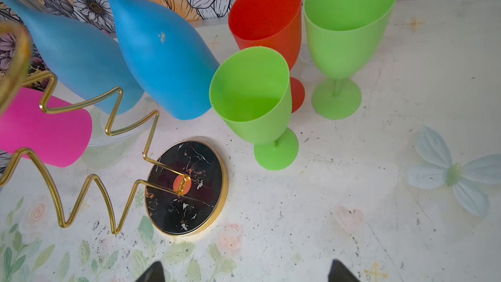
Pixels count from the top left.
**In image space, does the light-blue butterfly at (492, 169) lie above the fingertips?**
Yes.

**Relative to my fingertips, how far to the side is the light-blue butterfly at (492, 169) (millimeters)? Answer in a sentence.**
In the left-right direction, the light-blue butterfly at (492, 169) is displaced from the claw by 307 mm right.

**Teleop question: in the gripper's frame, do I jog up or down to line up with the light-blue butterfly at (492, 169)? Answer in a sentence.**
In gripper coordinates, the vertical direction toward the light-blue butterfly at (492, 169) is down.

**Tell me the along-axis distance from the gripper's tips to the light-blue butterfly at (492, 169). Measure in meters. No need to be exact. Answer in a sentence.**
The light-blue butterfly at (492, 169) lies ahead of the gripper tips, along the gripper axis, by 0.16 m.

